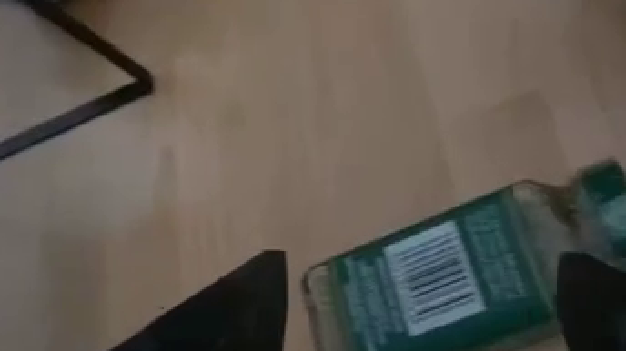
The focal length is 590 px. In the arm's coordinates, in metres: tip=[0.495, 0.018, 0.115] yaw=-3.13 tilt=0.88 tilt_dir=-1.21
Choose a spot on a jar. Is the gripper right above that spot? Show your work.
Jar: at (468, 282)
Spot straight below the gripper: (499, 342)
Offset right in the image: about -0.006 m
Offset up in the image: about 0.016 m
Image right, in the arm's axes = (cos(yaw), sin(yaw)) = (cos(-3.13), sin(-3.13)) = (-1.000, -0.012)
Image up, in the arm's axes = (-sin(yaw), cos(yaw)) = (0.012, -1.000)
Move = offset right * image right + offset up * image up = -0.006 * (-1.000, -0.012) + 0.016 * (0.012, -1.000) = (0.006, -0.016) m
Target = tip + move = (0.495, 0.018) + (0.006, -0.016) = (0.501, 0.002) m
Length of the move = sqrt(0.006^2 + (-0.016)^2) = 0.017 m
Lined up (within 0.02 m)? 0.017 < 0.02, so yes
